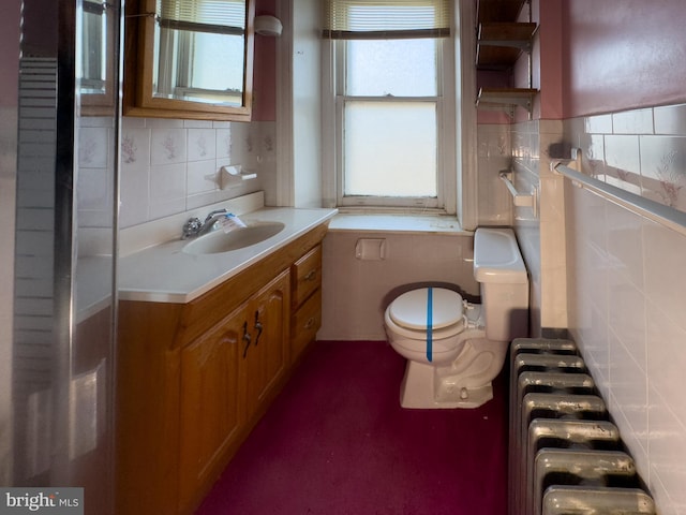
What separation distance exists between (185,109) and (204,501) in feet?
4.41

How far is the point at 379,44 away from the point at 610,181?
2.37 meters

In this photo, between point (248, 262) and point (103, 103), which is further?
point (248, 262)

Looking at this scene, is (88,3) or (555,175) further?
(555,175)

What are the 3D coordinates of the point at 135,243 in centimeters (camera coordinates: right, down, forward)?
(-74, -5, 178)

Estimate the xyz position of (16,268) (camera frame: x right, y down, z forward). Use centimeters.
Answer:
(-67, 2, 102)

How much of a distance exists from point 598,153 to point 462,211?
1568mm

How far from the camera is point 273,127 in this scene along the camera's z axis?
112 inches

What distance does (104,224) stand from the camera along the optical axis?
116 centimetres

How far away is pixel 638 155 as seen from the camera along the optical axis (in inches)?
37.8

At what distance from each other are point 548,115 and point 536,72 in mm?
218

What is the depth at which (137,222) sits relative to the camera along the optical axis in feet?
5.91

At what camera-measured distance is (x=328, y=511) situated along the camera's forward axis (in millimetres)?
1586

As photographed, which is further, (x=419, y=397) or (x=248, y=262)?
(x=419, y=397)

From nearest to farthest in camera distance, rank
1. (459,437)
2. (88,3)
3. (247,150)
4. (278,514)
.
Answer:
(88,3)
(278,514)
(459,437)
(247,150)

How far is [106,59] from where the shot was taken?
1.13 metres

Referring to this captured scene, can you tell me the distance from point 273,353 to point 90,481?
0.91 metres

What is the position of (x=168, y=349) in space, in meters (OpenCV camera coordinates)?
(-0.46, 0.24, 1.31)

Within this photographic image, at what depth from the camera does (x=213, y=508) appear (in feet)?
5.22

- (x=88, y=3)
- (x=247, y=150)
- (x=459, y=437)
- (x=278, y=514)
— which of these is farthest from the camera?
(x=247, y=150)

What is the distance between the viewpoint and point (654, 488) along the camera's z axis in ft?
2.92

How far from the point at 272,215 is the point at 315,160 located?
711 mm

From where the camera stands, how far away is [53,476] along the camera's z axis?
3.53 feet
